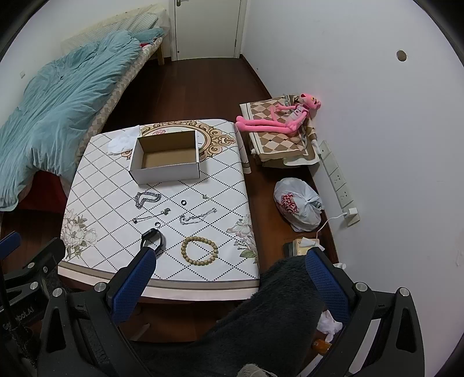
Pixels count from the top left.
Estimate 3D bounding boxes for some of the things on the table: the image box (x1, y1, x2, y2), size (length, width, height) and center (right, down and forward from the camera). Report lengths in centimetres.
- white cardboard box: [129, 130, 200, 185]; [18.8, 14.2, 7.1]; [-18.5, -8.9, 46.5] cm

